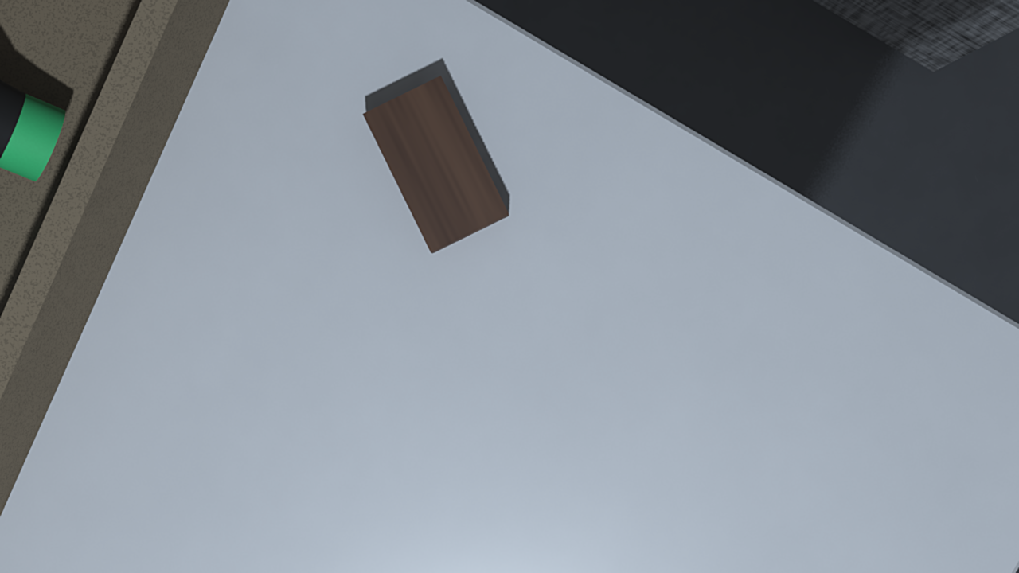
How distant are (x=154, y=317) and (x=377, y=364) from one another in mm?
91

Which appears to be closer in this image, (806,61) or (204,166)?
(204,166)

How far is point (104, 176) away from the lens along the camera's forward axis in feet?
1.95

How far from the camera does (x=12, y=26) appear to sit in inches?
25.95

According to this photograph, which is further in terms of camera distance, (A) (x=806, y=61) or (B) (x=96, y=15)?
(A) (x=806, y=61)

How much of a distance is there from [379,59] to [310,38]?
2.9cm

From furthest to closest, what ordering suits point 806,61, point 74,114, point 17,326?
point 806,61 > point 74,114 > point 17,326

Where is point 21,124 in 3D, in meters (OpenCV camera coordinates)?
(-0.183, -0.061, 0.622)

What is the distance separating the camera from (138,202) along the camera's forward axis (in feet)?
2.16

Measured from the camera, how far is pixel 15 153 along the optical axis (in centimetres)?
62.4

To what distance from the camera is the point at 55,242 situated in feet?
1.93

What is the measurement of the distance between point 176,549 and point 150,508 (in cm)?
2.0

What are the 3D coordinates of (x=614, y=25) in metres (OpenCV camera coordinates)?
(0.100, -0.250, 1.588)

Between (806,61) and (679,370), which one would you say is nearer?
(679,370)

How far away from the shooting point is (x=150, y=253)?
66.2 cm

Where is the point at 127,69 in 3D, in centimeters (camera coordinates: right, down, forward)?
(-13.5, -7.7, 58.7)

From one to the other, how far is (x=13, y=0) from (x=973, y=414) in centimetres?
41.7

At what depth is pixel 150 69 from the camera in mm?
591

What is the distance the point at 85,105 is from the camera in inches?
25.94

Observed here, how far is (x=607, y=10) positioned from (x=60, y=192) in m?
1.06

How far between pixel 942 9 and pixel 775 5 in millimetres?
229

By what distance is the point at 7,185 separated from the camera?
2.162 ft

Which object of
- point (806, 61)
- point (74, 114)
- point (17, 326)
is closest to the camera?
point (17, 326)
